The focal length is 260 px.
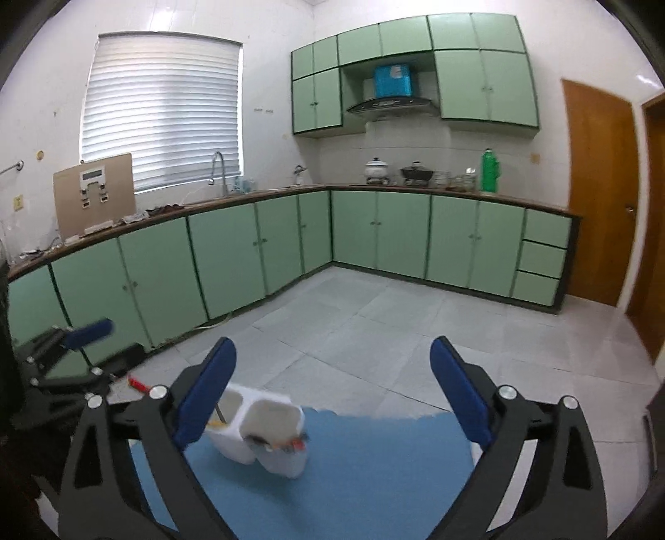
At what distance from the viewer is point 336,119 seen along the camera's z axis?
2.074 m

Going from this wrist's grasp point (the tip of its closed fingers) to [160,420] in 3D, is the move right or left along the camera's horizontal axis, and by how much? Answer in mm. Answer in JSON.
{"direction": "left", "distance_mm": 60}

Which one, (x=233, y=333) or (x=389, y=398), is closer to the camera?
(x=389, y=398)

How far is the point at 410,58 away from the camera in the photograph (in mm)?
1528

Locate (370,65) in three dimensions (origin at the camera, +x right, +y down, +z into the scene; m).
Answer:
(0.341, -1.894, 1.759)

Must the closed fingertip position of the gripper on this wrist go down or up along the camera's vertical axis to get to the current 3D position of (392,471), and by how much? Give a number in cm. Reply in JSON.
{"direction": "down", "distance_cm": 25.8}

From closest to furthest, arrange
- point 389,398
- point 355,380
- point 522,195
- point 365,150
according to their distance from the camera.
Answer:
point 389,398, point 355,380, point 522,195, point 365,150

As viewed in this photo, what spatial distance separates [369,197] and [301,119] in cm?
116.7

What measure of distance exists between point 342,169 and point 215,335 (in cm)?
216.1

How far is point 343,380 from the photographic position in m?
1.118

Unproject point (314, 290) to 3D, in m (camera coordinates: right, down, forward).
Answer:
(-0.158, 0.150, 2.031)

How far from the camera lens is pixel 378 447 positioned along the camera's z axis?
32.8 centimetres

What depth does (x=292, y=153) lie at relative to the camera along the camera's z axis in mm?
2479

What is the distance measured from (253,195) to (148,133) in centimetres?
99.9

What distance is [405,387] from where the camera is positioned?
1.049 m

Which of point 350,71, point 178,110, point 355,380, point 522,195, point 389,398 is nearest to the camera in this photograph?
point 389,398

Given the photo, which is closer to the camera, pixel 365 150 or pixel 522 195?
pixel 522 195

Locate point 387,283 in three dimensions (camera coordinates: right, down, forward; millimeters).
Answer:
(451, 101, 2095)

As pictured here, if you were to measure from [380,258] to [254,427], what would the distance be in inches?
80.44

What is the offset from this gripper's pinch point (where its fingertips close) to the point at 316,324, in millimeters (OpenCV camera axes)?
(-107, 295, 1446)

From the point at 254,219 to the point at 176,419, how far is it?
1687 millimetres

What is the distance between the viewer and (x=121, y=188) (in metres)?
1.033

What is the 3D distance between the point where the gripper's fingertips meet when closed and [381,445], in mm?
322

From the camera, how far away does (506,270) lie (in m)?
1.565

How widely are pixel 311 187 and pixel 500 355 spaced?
1890 mm

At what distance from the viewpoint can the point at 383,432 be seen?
1.167 feet
